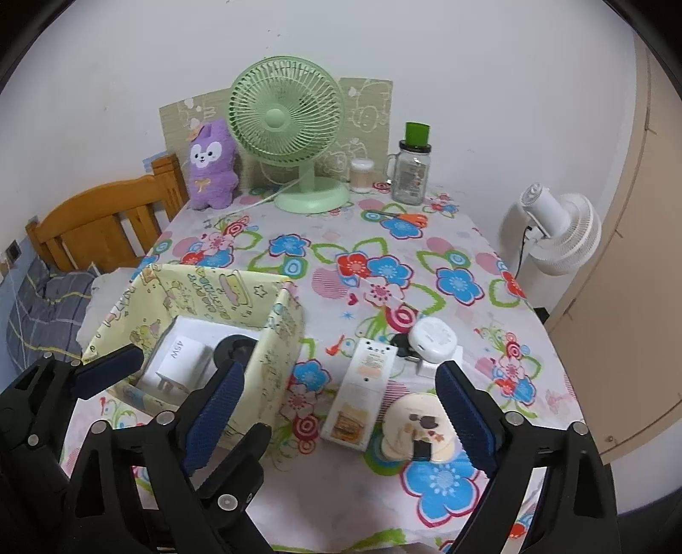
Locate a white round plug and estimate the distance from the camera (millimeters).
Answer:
(433, 337), 252 millimeters

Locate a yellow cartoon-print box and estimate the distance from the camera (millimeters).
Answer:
(277, 337), 207 millimeters

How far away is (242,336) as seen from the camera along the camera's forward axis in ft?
0.942

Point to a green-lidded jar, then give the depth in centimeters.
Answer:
(411, 171), 50.0 centimeters

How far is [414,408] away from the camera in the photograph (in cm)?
23.2

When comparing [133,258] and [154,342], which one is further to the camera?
[133,258]

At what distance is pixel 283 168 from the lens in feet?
2.011

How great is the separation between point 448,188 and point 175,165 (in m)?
0.759

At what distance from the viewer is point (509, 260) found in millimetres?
867

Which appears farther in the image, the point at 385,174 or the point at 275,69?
the point at 385,174

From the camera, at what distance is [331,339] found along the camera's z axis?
30.7cm

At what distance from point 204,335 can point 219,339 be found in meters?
0.023

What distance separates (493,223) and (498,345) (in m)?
0.632

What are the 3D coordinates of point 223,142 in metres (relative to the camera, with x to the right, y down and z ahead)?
(-0.264, -0.341, 0.487)

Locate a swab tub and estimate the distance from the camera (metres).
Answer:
[361, 173], 0.562 metres

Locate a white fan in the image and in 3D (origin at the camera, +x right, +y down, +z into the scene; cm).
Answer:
[559, 226], at (62.6, -18.6, 53.3)

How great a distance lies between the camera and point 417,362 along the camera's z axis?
11.14 inches

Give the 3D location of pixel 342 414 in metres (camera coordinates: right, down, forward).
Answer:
(0.004, 0.113, 0.223)

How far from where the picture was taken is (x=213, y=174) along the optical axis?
506mm

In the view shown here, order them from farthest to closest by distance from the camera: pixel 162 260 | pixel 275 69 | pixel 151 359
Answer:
pixel 162 260 → pixel 275 69 → pixel 151 359

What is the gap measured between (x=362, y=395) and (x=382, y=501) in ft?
0.355

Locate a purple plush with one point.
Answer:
[213, 166]

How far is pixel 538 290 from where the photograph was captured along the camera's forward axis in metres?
1.014
